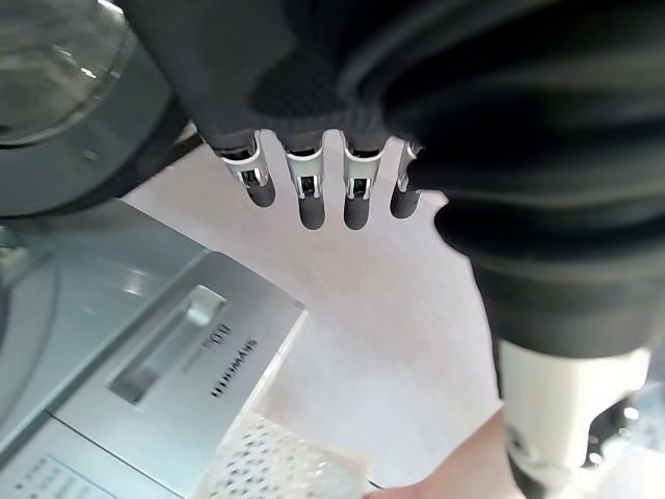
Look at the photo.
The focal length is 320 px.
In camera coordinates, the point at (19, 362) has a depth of 25 centimeters.
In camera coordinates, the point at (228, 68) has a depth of 7 centimeters.
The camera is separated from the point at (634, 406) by 7 centimeters.
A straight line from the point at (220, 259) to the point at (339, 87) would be 30 centimeters long.
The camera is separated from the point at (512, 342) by 7 centimeters.
